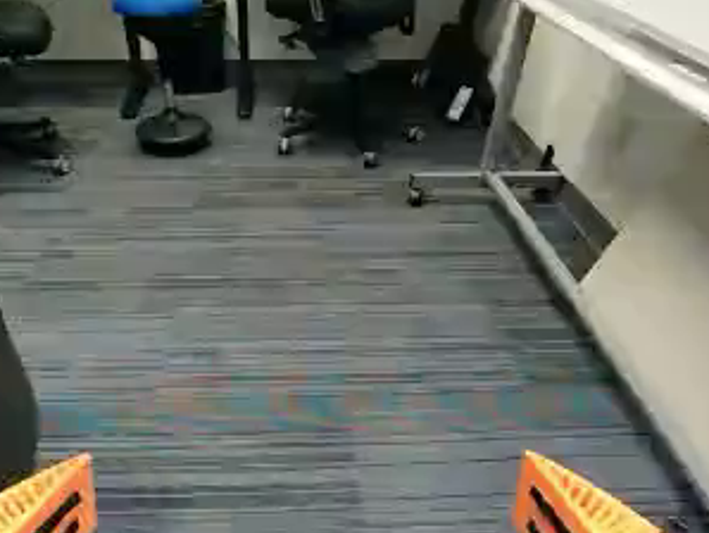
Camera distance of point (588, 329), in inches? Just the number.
59.3

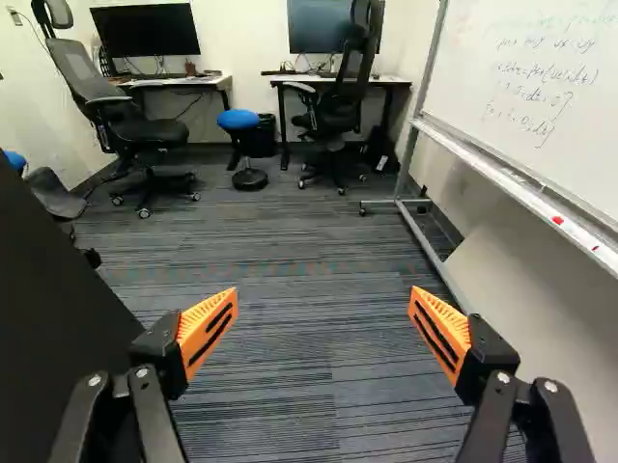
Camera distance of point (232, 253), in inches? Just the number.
56.7

